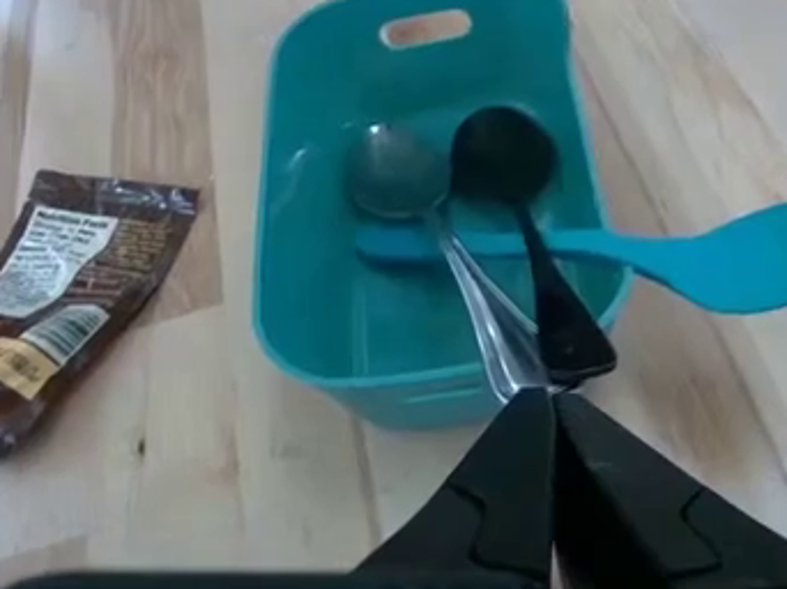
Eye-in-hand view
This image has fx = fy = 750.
How far must the jaws travel forward to reach the level of the spoon @ (507, 155)?
Roughly 19 centimetres.
Do we move right or left to line up with the white nutrition label @ (65, 235)?
Easy: left.
Compared with the jaws, is the rectangular teal plastic tray @ (362, 330) on the left or the right?
Easy: left.
Depth of the white nutrition label @ (65, 235) from the viewer?
Somewhere near 31 centimetres.
